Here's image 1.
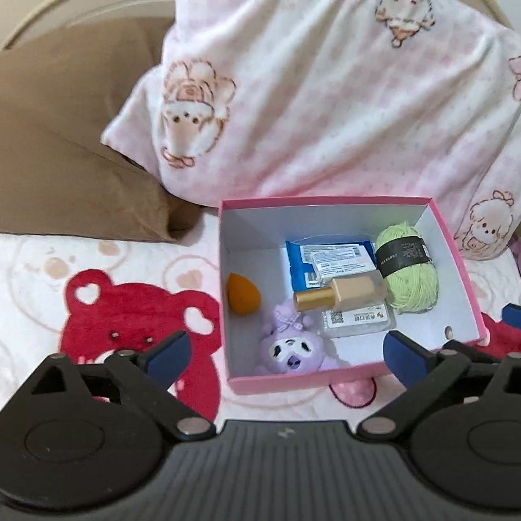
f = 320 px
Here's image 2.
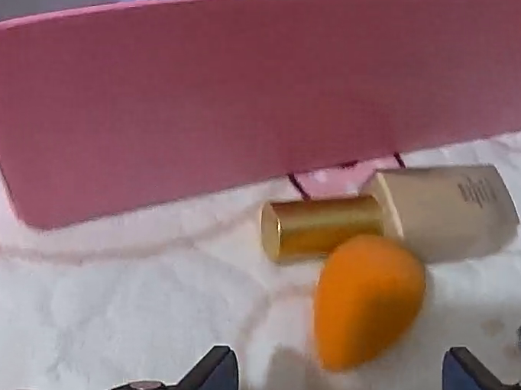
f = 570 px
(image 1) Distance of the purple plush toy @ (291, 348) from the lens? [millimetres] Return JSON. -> {"value_mm": 342}
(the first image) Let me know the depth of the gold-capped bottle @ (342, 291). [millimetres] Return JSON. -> {"value_mm": 356}
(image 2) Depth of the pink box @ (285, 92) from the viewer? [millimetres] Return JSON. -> {"value_mm": 185}
